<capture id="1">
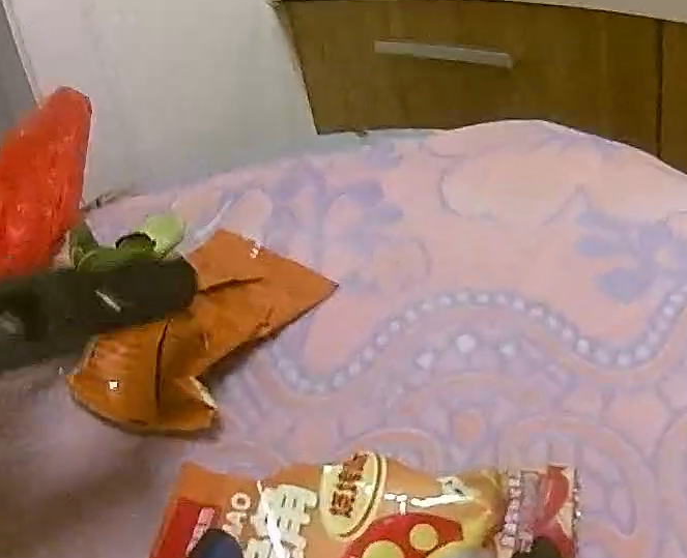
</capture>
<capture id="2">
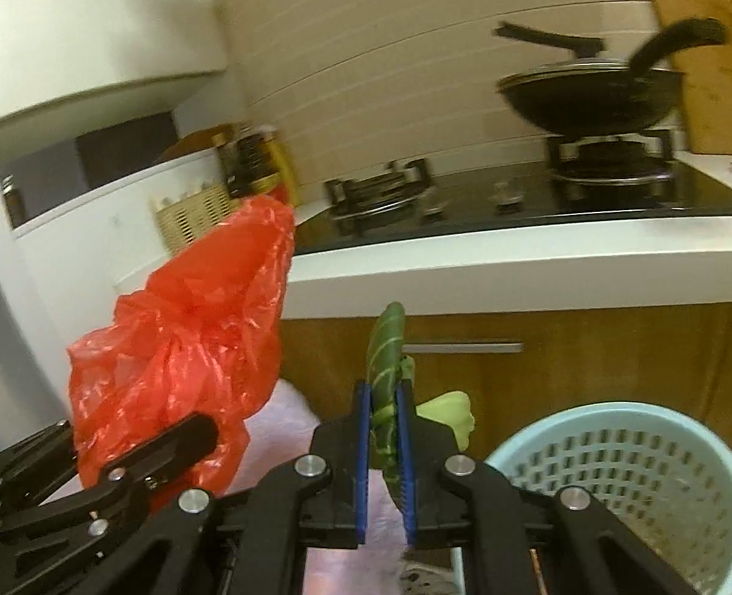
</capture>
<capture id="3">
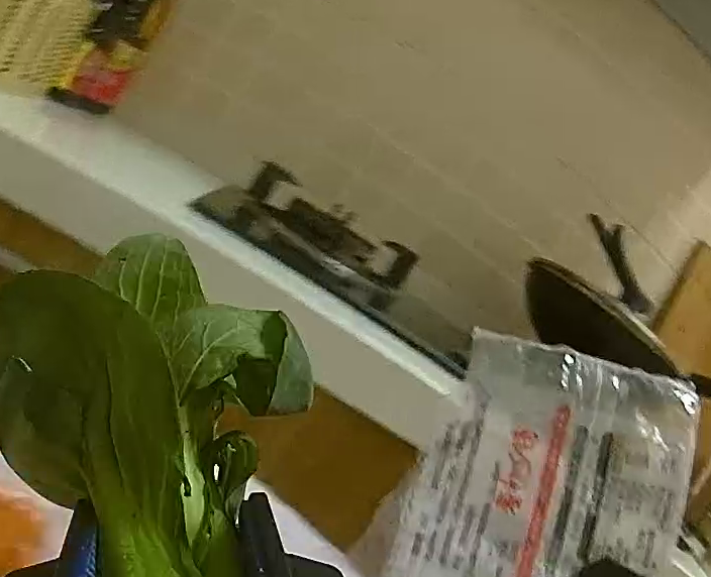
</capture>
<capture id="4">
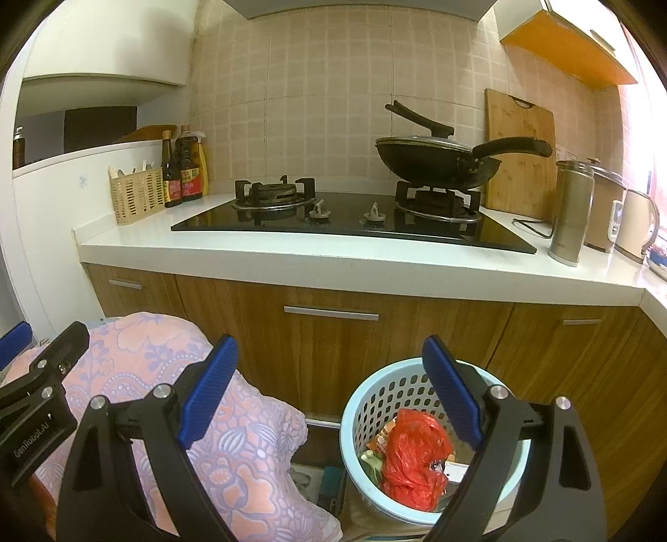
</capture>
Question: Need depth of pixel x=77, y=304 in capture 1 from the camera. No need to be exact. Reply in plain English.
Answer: It's 14 centimetres away.

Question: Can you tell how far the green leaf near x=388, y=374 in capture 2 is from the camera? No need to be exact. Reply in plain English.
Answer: Maybe 12 centimetres.

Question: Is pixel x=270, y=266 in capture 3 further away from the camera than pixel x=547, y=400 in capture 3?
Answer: yes

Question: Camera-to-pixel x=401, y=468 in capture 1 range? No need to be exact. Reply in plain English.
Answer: 15 centimetres or so.

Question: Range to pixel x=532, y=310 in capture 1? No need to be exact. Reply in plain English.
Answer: Somewhere near 21 centimetres.

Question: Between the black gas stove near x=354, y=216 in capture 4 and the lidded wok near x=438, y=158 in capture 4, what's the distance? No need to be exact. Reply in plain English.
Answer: About 20 centimetres apart.

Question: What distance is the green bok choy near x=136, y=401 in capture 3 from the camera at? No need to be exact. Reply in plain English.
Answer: Estimated at 10 centimetres.

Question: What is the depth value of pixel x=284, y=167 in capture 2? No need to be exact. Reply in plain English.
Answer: I'd estimate 100 centimetres.

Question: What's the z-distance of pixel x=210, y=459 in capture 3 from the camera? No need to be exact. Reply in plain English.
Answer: Depth: 11 centimetres.

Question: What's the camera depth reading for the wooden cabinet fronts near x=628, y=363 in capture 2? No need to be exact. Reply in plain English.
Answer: Roughly 30 centimetres from the viewpoint.

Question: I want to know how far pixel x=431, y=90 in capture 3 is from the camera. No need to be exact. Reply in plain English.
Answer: About 102 centimetres from the camera.

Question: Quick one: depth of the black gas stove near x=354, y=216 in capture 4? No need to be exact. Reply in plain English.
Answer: It's about 49 centimetres away.

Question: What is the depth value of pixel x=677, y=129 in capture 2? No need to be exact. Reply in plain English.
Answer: Maybe 52 centimetres.

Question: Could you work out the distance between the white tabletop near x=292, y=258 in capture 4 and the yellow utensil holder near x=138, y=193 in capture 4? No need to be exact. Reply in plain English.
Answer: About 61 centimetres apart.

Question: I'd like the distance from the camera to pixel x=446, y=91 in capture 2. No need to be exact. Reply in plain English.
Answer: It's 77 centimetres away.

